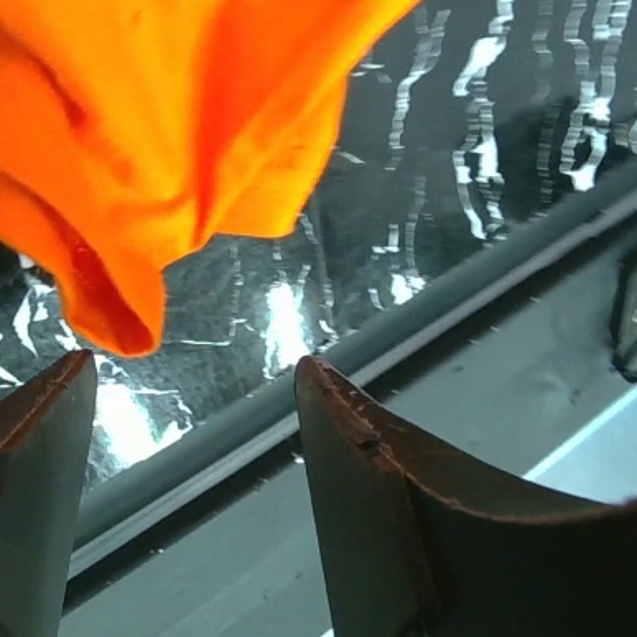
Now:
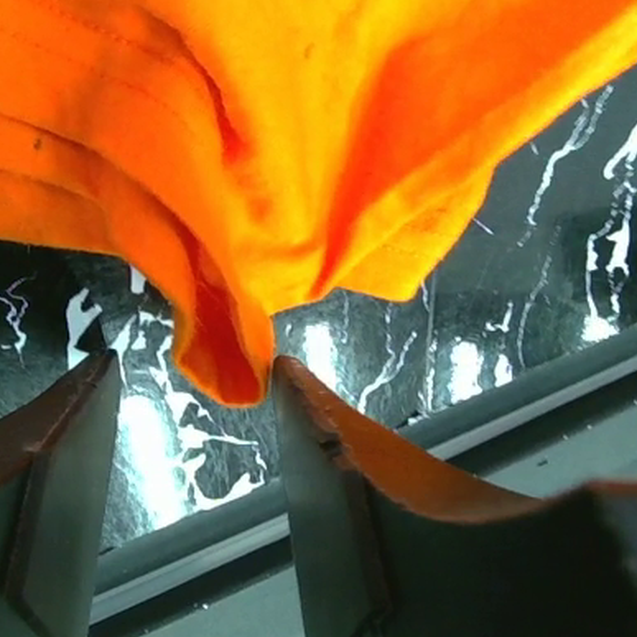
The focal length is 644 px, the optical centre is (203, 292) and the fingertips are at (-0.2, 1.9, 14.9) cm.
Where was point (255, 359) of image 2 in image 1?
[141, 310]
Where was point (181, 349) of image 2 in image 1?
[70, 312]
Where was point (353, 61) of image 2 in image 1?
[182, 21]
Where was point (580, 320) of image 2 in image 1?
[466, 231]
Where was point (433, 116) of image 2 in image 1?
[264, 61]
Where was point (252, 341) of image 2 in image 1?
[135, 293]
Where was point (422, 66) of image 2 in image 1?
[249, 16]
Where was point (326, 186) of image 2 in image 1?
[185, 141]
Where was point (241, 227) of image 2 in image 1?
[109, 192]
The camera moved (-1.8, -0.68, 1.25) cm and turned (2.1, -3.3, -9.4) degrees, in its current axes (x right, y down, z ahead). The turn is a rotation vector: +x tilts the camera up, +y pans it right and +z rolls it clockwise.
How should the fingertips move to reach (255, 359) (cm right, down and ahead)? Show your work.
In image 1: (141, 310)
Lens distortion: small
With the camera's turn undone = (141, 310) rotated by (-2.1, 3.3, 9.4) degrees = (174, 326)
Disparity in x = 174 - 255 = -81 px
Pixels from centre = 174 - 203 = -29 px
Depth = (focal length × move right - pixels from centre × move ahead) / disparity = (644 × (-1.8) - (-29) × 1.25) / (-81) = (-1159.2 - (-36.25)) / (-81) = -1122.95 / (-81) = 13.9 cm
Right of the camera = (x - centre x) × depth / focal length = (255 - 203) × 13.9 / 644 = 1.1 cm
Down from the camera = (y - centre y) × depth / focal length = (359 - 292) × 13.9 / 644 = 1.4 cm
Offset = (right, down, depth) - fingertips = (1.1, 1.4, 13.9) - (-0.2, 1.9, 14.9) = (1.3, -0.5, -1.0) cm
Between the fingers? maybe
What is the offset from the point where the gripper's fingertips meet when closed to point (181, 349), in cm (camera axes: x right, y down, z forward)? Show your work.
In image 1: (70, 312)
Lens distortion: small
With the camera's turn undone = (70, 312) rotated by (-2.1, 3.3, 9.4) degrees = (105, 316)
Disparity in x = 105 - 181 = -76 px
Pixels from centre = 105 - 203 = -98 px
Depth = (focal length × move right - pixels from centre × move ahead) / disparity = (644 × (-1.8) - (-98) × 1.25) / (-76) = (-1159.2 - (-122.5)) / (-76) = -1036.7 / (-76) = 13.6 cm
Right of the camera = (x - centre x) × depth / focal length = (181 - 203) × 13.6 / 644 = -0.5 cm
Down from the camera = (y - centre y) × depth / focal length = (349 - 292) × 13.6 / 644 = 1.2 cm
Offset = (right, down, depth) - fingertips = (-0.5, 1.2, 13.6) - (-0.2, 1.9, 14.9) = (-0.3, -0.7, -1.3) cm
Between the fingers? maybe
